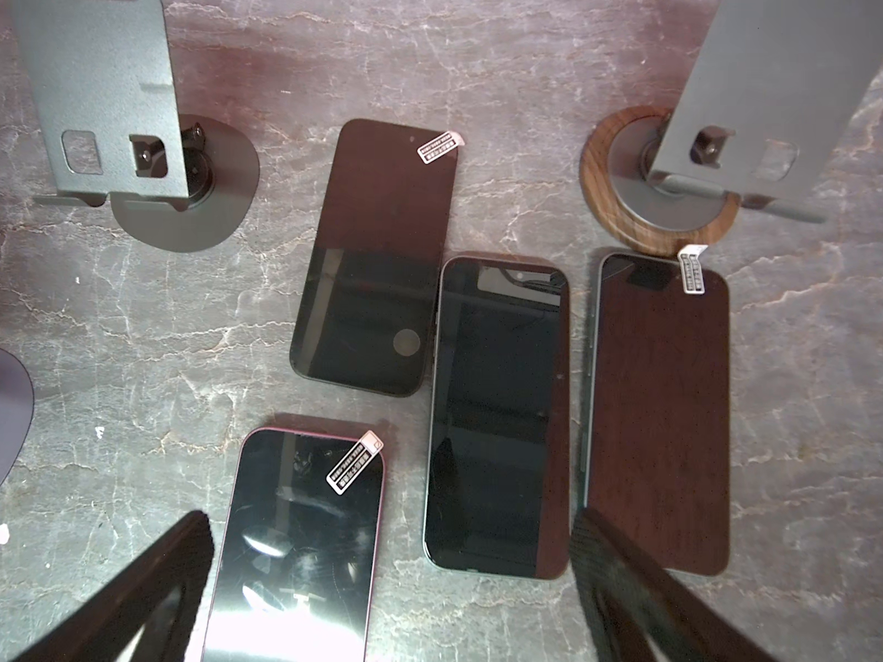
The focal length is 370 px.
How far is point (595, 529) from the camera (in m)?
0.085
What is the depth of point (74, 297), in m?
0.205
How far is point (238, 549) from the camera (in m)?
0.171
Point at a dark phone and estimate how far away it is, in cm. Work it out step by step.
Pixel: (497, 495)
Edges: (432, 413), (568, 422)
Apparent size = sqrt((568 - 432)^2 + (422 - 413)^2) = 136 px
Real size ≈ 6.9 cm
Distance = focal length * real size / apparent size = 370 * 6.9 / 136 = 18.8 cm
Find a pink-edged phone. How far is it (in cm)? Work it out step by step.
Pixel: (291, 594)
Edges: (223, 542), (374, 559)
Apparent size = sqrt((374 - 223)^2 + (559 - 542)^2) = 152 px
Real size ≈ 7.0 cm
Distance = focal length * real size / apparent size = 370 * 7.0 / 152 = 17.0 cm
